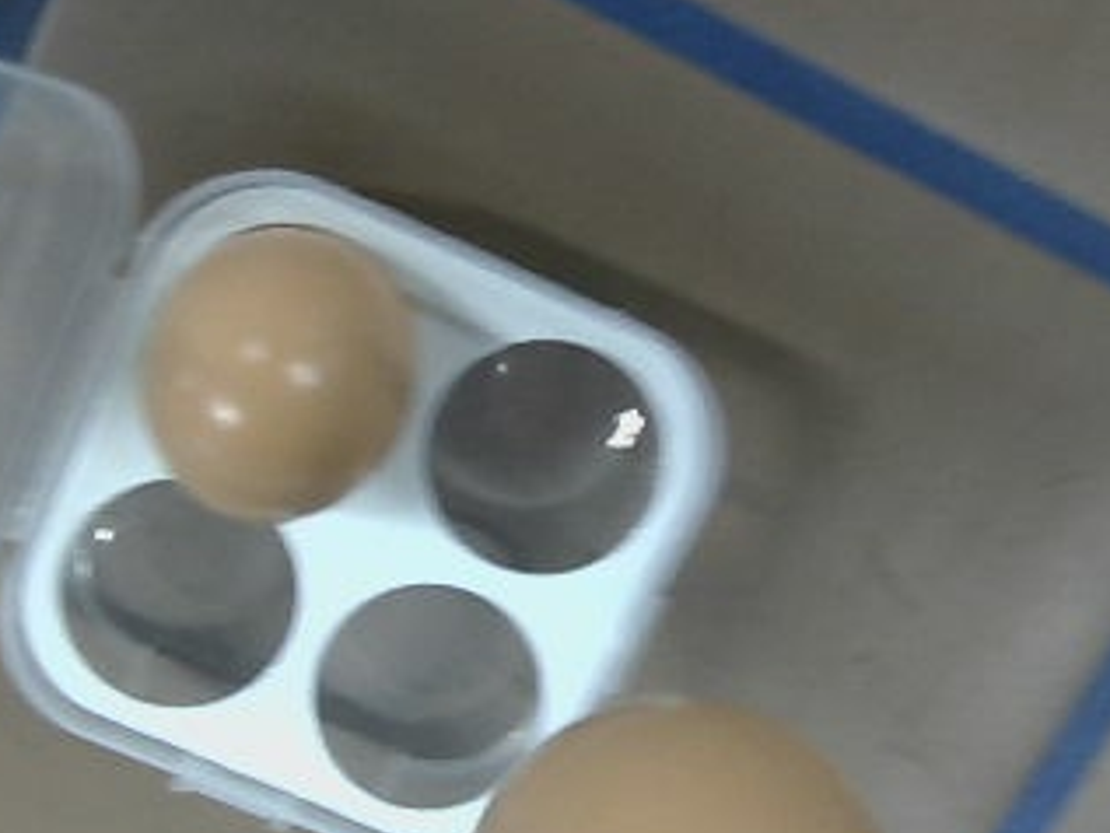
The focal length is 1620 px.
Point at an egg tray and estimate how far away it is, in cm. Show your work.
Location: (348, 666)
Endpoints: (87, 406), (636, 654)
Size in pixels = √((636 - 87)² + (654 - 406)²) = 602 px
Real size ≈ 10.0 cm
Depth = focal length × real size / size in pixels = 1620 × 10.0 / 602 = 26.9 cm
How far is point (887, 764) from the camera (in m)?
0.317
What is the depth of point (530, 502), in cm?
28.7
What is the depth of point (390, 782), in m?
0.287
